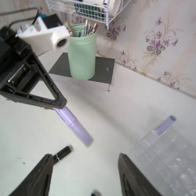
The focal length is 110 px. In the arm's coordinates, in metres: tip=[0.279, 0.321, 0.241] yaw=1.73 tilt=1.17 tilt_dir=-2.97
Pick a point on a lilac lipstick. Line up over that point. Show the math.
Lilac lipstick: pixel (75, 126)
Where the gripper would land: (88, 184)
Gap right in the picture ≈ -0.016 m
Gap up in the picture ≈ 0.048 m
Picture right, in the arm's axes = (cos(yaw), sin(yaw)) = (cos(1.73), sin(1.73)) = (-0.159, 0.987)
Picture up, in the arm's axes = (-sin(yaw), cos(yaw)) = (-0.987, -0.159)
Move = gap right * picture right + gap up * picture up = -0.016 * (-0.159, 0.987) + 0.048 * (-0.987, -0.159) = (-0.045, -0.023) m
New position = tip + move = (0.279, 0.321) + (-0.045, -0.023) = (0.234, 0.298) m
Distance to move = sqrt((-0.045)^2 + (-0.023)^2) = 0.051 m
Already lined up (within 0.02 m)? 0.051 >= 0.02, so no
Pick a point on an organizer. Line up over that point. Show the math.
Organizer: pixel (177, 158)
Where the gripper would land: (88, 184)
Gap right in the picture ≈ 0.247 m
Gap up in the picture ≈ 0.058 m
Picture right, in the arm's axes = (cos(yaw), sin(yaw)) = (cos(1.73), sin(1.73)) = (-0.159, 0.987)
Picture up, in the arm's axes = (-sin(yaw), cos(yaw)) = (-0.987, -0.159)
Move = gap right * picture right + gap up * picture up = 0.247 * (-0.159, 0.987) + 0.058 * (-0.987, -0.159) = (-0.097, 0.235) m
New position = tip + move = (0.279, 0.321) + (-0.097, 0.235) = (0.182, 0.556) m
Distance to move = sqrt((-0.097)^2 + 0.235^2) = 0.254 m
Already lined up (within 0.02 m)? 0.254 >= 0.02, so no
